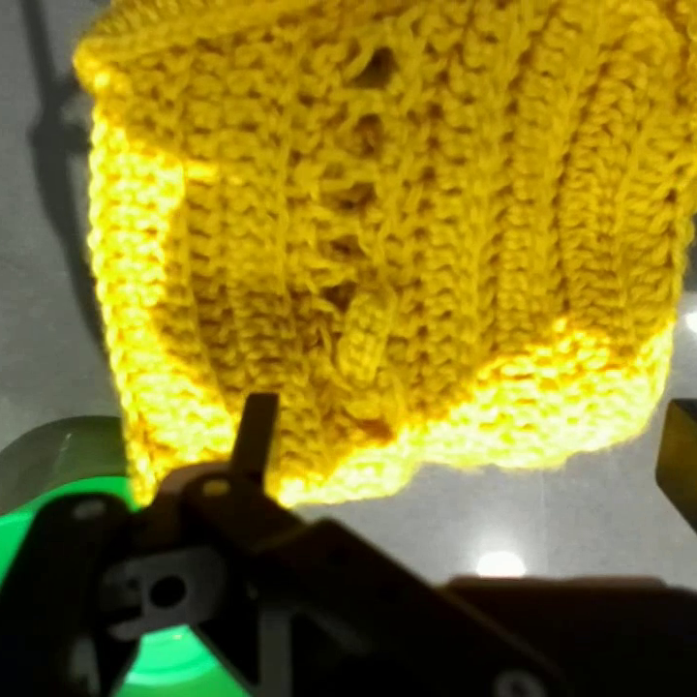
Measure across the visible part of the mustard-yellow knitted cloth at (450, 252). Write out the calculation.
Real span: about 16.5 cm
Edges: (92, 252), (685, 252)
Apparent span = 685 - 92 = 593 px
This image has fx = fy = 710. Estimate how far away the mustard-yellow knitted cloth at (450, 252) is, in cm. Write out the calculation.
Depth = focal length * real span / apparent span = 710 * 16.5 / 593 = 19.8 cm
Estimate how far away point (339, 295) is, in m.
0.201
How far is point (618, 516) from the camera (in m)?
0.250
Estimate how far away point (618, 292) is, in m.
0.199
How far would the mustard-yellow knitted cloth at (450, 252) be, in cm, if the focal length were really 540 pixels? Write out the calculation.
Depth = focal length * real span / apparent span = 540 * 16.5 / 593 = 15.0 cm
